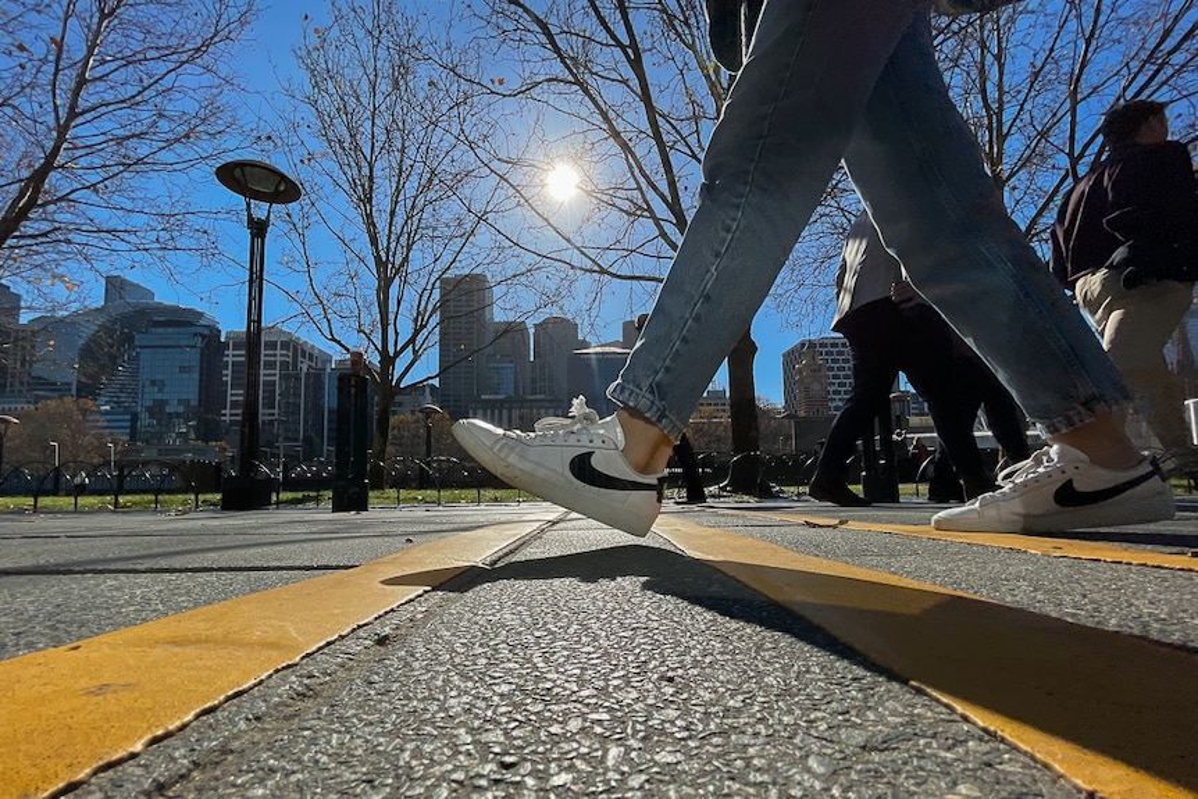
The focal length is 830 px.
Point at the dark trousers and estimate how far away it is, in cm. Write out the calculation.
Pixel: (926, 374)
Opposite edges: (867, 303), (967, 485)
Apparent size = sqrt((967 - 867)^2 + (485 - 303)^2) = 208 px
True size: about 103.0 cm
Distance from the camera = focal length * true size / apparent size = 830 * 103.0 / 208 = 411.0 cm
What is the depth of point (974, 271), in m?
1.87
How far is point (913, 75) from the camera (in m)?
1.87
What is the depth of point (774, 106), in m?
1.70
